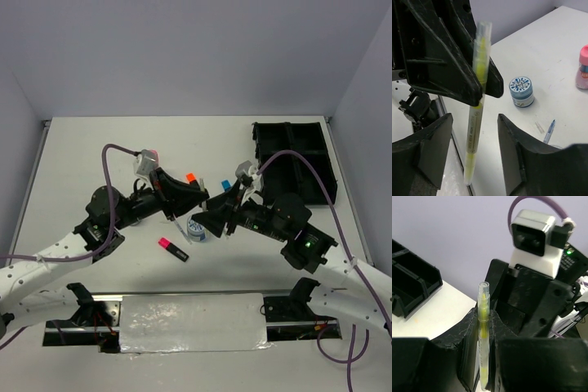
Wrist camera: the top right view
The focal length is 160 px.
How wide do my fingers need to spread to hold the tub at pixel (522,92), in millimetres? 60 mm
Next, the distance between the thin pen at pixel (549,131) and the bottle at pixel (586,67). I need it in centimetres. 18 cm
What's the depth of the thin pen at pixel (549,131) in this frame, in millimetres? 406 mm
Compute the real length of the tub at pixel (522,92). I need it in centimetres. 9 cm
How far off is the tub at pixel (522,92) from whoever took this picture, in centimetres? 43 cm
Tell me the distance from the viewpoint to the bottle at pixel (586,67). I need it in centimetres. 39 cm
